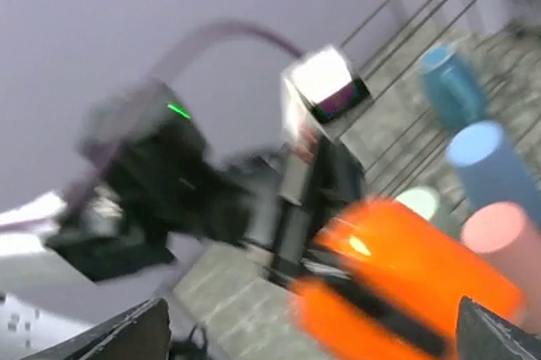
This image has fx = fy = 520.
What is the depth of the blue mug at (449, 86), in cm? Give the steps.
Physical size ≈ 7.1 cm
Opposite edges: (427, 98), (476, 74)
Size in the image = √((476 - 427)² + (98 - 74)²) = 55 px
Depth = focal length × physical size / size in the image = 520 × 7.1 / 55 = 67.1 cm
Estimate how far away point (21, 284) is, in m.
0.414
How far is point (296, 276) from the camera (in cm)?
31.7
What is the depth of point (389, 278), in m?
0.230
